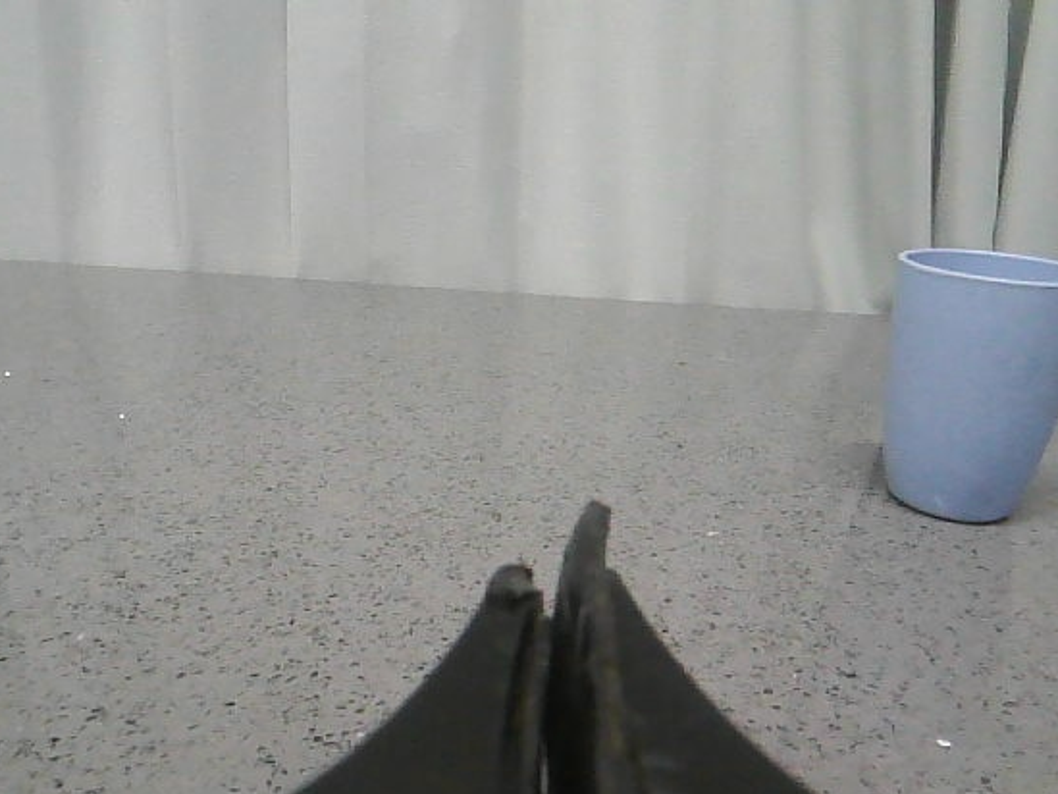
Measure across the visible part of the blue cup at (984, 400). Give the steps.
True size ≈ 12.2 cm
Edges: (969, 522), (1003, 252)
Size in the image = sqrt((1003 - 969)^2 + (522 - 252)^2) = 272 px
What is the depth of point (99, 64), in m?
0.723
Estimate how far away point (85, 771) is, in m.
0.233
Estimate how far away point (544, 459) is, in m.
0.445
